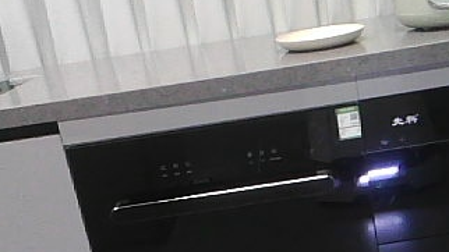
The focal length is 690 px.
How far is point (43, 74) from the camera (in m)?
1.812
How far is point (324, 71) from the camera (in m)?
1.334
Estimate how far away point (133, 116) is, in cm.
135.6
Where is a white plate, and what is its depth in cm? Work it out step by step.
Pixel: (338, 34)
Endpoints: (278, 43), (361, 31)
Apparent span = √((361 - 278)² + (43 - 31)²) = 84 px
Real span ≈ 17.7 cm
Depth = focal length × real span / apparent span = 690 × 17.7 / 84 = 145.4 cm
